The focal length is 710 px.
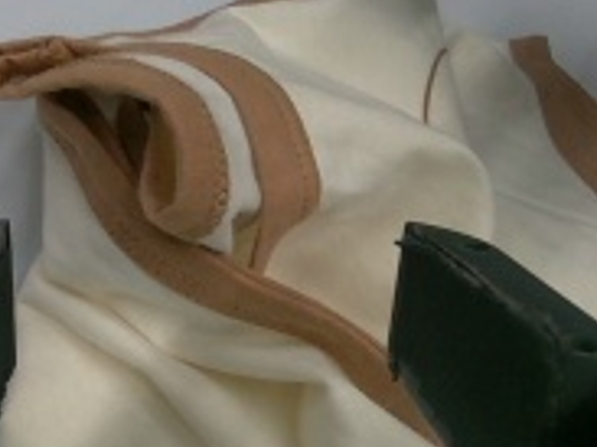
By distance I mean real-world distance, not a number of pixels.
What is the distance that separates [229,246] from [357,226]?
0.105 ft

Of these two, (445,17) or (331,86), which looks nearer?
(331,86)

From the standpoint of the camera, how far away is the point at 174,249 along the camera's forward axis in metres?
0.143

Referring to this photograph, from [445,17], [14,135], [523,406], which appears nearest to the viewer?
[523,406]

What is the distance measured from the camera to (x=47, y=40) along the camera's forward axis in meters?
0.149

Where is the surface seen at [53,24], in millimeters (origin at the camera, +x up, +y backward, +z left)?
(64, -215, 77)

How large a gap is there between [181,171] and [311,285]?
0.047 meters

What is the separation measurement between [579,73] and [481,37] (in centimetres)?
3.8

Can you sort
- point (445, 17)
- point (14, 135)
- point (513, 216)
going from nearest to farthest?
point (14, 135), point (513, 216), point (445, 17)

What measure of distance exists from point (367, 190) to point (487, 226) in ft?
0.109

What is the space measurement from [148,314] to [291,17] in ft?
0.294

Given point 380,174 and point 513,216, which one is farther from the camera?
point 513,216

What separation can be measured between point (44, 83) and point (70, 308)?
0.163 feet

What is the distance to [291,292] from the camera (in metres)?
0.147

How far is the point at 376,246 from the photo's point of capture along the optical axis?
16.8 cm

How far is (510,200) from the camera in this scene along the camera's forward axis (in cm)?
22.1

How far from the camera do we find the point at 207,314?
0.147 meters

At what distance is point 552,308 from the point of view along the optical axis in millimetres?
83

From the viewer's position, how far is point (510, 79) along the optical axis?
25.0cm

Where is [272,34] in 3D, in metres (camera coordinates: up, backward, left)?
(0.049, -0.187, 0.007)

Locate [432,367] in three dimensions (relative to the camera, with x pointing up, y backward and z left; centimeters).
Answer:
(-1.8, -9.7, -1.6)

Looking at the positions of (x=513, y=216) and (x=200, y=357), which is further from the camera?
(x=513, y=216)

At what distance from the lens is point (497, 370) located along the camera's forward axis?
0.084m
